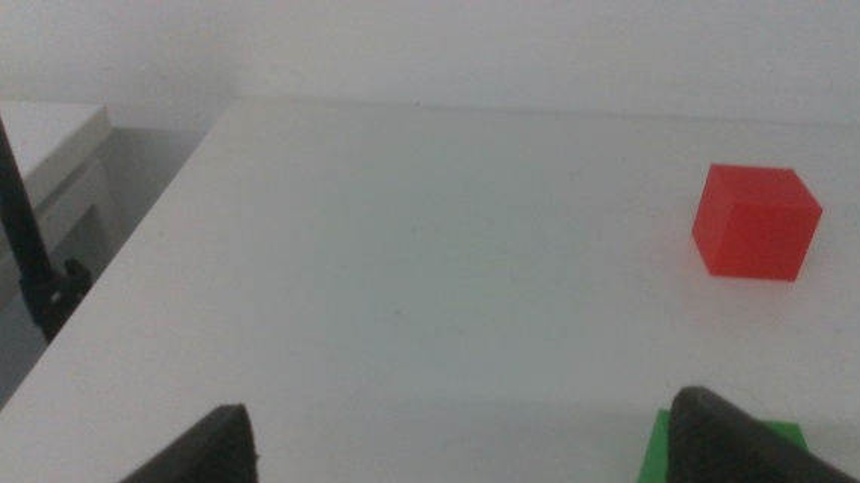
How wide does the hand have to open to take the red cube? A rough figure will do. Answer: 7 centimetres
The thin dark pole at pixel (8, 196) and the red cube at pixel (756, 222): distance? A rough figure will do. Answer: 45 centimetres
Estimate the distance from the camera to the red cube. A rough figure will do. Answer: 40 centimetres
I'd like the distance from the camera to the thin dark pole. A rough figure will do. Answer: 43 centimetres
